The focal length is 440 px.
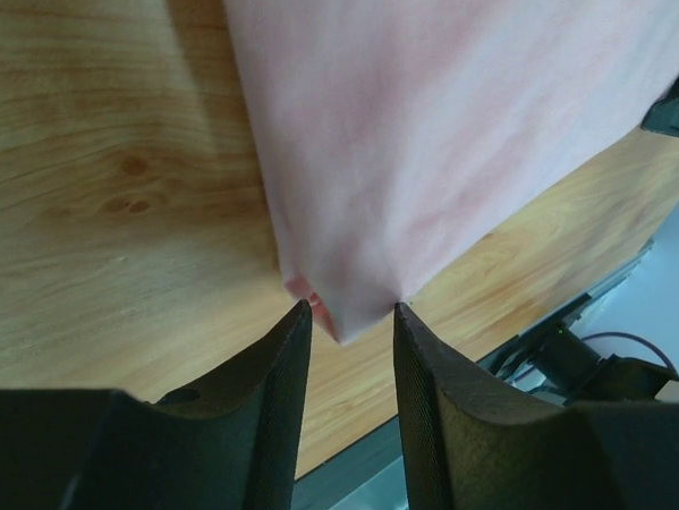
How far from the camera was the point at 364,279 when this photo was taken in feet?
0.467

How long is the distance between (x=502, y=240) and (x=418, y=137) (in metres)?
0.177

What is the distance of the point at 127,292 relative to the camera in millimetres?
124

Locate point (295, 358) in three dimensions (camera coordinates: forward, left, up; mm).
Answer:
(108, 11, -25)

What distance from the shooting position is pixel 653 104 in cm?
21.6

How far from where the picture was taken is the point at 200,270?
0.444 ft

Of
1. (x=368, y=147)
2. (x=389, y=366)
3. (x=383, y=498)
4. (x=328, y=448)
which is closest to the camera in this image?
(x=368, y=147)

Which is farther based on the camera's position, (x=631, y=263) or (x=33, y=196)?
(x=631, y=263)

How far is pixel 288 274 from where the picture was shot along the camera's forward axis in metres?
0.153

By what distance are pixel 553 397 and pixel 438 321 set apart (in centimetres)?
31.9

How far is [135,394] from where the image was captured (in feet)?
0.504

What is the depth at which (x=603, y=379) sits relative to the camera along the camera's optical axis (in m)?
0.472

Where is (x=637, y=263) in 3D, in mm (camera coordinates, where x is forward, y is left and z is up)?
(710, -494, -14)

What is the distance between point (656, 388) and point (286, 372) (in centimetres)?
49.6

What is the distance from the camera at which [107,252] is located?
112 mm

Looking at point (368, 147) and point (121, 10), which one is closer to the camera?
point (121, 10)

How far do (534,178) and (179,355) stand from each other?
148 mm

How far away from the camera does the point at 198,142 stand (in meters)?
0.108

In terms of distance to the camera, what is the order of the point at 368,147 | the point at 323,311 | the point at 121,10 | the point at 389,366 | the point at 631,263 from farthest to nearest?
1. the point at 631,263
2. the point at 389,366
3. the point at 323,311
4. the point at 368,147
5. the point at 121,10

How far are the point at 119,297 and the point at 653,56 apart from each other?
0.224m

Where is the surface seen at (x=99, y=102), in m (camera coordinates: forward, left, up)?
(0.089, 0.048, 0.031)

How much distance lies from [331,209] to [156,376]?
8.8 centimetres

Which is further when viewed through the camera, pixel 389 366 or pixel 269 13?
pixel 389 366
